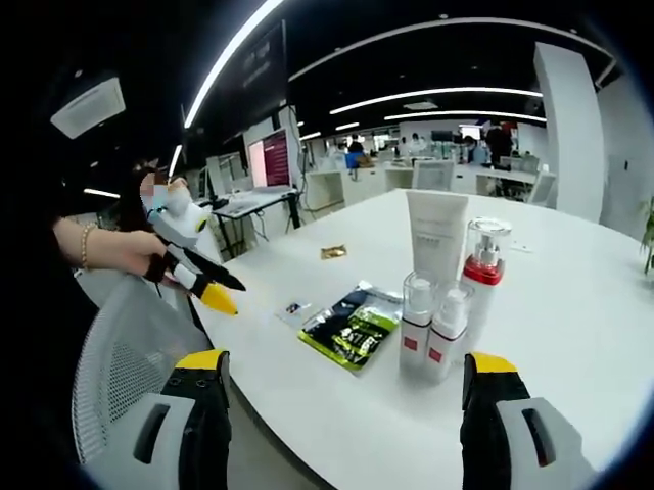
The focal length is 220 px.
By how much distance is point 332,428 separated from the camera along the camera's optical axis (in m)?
0.165

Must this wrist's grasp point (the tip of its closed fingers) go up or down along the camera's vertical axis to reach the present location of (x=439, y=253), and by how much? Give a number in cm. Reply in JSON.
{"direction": "up", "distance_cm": 5.6}

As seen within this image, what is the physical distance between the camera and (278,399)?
20.1 centimetres

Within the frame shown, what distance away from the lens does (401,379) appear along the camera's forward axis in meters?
0.208

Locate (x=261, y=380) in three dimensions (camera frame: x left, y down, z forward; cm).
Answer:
(10.1, 16.2, 22.9)

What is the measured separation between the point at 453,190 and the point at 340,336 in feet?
7.594

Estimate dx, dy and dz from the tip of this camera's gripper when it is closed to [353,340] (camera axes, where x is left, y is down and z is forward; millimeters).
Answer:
(-6, 59, 143)

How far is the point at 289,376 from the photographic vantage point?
0.233 m

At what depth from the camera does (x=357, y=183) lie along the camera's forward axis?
9.823 feet

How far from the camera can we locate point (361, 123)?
15.979 feet

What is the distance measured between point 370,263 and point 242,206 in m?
0.543

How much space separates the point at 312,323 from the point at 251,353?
105mm

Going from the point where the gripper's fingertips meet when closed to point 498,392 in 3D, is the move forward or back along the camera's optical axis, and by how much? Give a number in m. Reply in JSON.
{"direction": "back", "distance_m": 0.073}

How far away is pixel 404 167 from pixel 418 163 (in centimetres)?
86.6

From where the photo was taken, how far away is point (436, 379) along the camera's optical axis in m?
0.186

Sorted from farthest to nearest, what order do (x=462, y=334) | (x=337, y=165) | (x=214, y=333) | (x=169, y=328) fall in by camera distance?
(x=337, y=165)
(x=214, y=333)
(x=169, y=328)
(x=462, y=334)

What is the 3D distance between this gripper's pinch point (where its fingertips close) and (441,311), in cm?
8.1

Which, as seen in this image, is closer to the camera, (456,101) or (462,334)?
(462,334)

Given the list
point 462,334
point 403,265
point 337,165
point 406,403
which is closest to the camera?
point 462,334

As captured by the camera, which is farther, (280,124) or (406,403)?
(280,124)

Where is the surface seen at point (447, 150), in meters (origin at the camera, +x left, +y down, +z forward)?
(-2.559, -2.486, 4.266)

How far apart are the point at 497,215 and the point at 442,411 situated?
733mm

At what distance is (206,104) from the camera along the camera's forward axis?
254.5 centimetres

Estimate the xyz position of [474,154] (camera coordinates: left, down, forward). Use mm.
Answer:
(-2219, -1647, 2769)

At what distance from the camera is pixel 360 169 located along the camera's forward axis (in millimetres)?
2876

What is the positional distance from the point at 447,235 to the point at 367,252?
337mm

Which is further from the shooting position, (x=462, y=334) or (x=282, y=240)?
(x=282, y=240)
